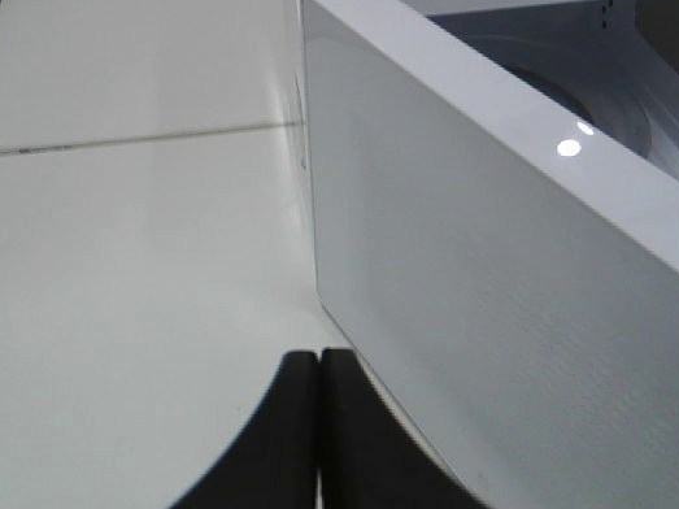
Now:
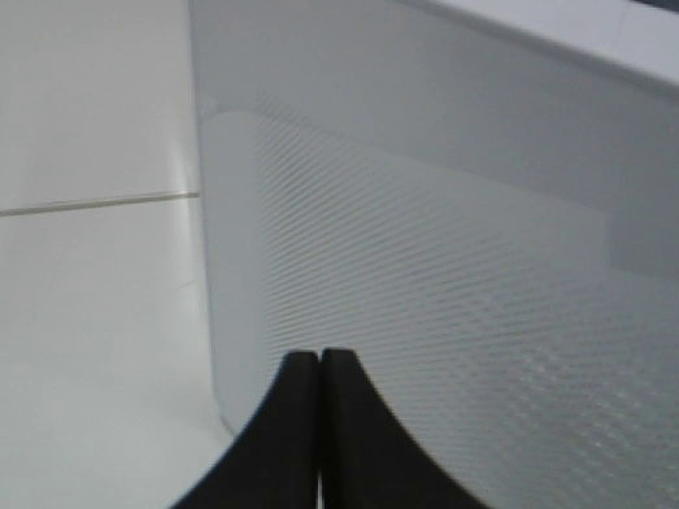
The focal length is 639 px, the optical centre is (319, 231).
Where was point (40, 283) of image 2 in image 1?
[180, 200]
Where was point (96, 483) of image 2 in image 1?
[238, 346]
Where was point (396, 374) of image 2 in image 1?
[442, 293]
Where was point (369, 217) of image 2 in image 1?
[427, 202]
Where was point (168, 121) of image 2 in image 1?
[265, 52]
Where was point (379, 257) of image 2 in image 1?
[433, 225]
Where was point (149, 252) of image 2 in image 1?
[259, 175]
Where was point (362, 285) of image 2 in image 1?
[423, 239]
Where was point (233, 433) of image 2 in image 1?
[329, 316]
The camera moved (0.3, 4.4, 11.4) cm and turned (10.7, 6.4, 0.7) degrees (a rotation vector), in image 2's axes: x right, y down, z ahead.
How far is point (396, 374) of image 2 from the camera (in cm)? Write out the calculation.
Same point in image 1: (442, 293)
Lens distortion: small
Without the rotation = (442, 293) rotated by (-10.7, -6.4, -0.7) degrees = (374, 414)
Parallax in y = 414 - 374 = 40 px
Pixels from centre = 414 - 231 = 183 px
Depth = (focal length * move down - pixels from centre * move ahead) / parallax = (639 * 4.4 - 183 * 11.4) / 40 = (2811.6 - 2086.2) / 40 = 725.4 / 40 = 18.1 cm
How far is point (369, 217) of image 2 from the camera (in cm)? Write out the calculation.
Same point in image 1: (427, 202)
Lens distortion: small
Without the rotation = (427, 202) rotated by (-10.7, -6.4, -0.7) degrees = (355, 321)
Parallax in y = 321 - 217 = 104 px
Pixels from centre = 321 - 231 = 90 px
Depth = (focal length * move down - pixels from centre * move ahead) / parallax = (639 * 4.4 - 90 * 11.4) / 104 = (2811.6 - 1026) / 104 = 1785.6 / 104 = 17.2 cm
